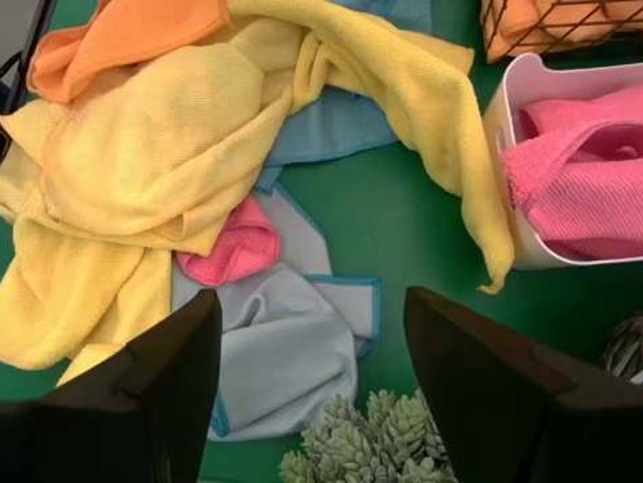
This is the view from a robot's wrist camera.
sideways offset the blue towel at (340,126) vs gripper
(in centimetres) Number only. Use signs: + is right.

4.7

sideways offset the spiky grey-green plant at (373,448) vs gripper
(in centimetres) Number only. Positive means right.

4.2

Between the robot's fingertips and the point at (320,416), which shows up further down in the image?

the point at (320,416)

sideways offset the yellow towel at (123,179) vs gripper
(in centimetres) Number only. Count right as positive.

-11.0

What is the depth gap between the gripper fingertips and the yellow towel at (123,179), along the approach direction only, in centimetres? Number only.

19.8

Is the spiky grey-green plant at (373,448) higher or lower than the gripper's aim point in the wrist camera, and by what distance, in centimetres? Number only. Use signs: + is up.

-11.9

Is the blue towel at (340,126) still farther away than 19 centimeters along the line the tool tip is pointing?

yep

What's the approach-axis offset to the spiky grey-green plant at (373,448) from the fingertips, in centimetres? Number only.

7.2

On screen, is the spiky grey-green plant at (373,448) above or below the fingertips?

below

